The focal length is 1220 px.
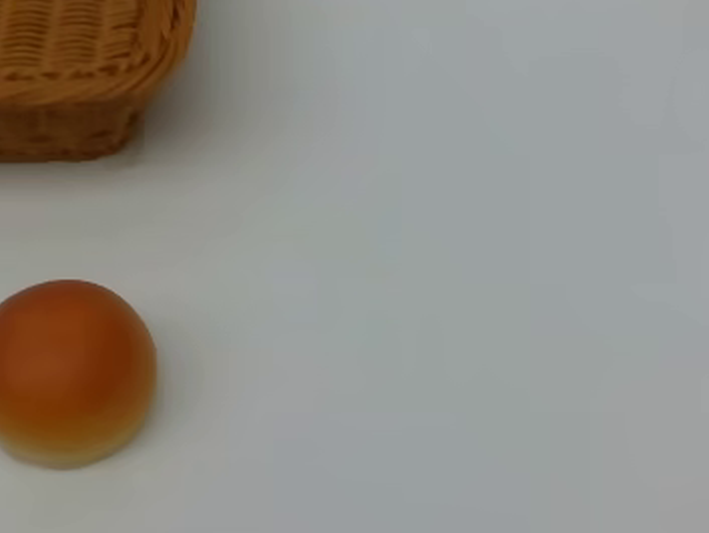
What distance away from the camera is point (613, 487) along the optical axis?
444 mm

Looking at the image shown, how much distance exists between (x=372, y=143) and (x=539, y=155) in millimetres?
75

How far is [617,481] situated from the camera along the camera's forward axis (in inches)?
17.53

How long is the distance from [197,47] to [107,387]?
0.798 ft

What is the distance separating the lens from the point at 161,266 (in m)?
0.505

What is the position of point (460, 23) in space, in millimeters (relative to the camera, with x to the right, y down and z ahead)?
(54, -124, 626)

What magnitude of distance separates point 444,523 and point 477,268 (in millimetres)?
123

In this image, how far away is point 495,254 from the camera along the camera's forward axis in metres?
0.518

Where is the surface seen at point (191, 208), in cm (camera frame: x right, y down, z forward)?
(-7.1, -2.5, 52.8)

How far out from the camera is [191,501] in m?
0.431

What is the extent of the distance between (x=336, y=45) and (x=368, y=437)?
9.26 inches

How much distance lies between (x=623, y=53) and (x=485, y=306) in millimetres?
187

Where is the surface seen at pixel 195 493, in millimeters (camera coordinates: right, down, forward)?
(-56, 81, 432)

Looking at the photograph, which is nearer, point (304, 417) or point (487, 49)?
point (304, 417)

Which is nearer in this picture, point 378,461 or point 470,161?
point 378,461

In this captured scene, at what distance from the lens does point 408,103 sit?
582mm

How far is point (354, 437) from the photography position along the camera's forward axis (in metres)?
0.452

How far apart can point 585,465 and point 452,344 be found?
0.229ft

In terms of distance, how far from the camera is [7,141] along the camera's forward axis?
1.724 feet

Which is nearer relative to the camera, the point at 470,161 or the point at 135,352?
the point at 135,352

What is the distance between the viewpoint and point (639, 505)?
439mm
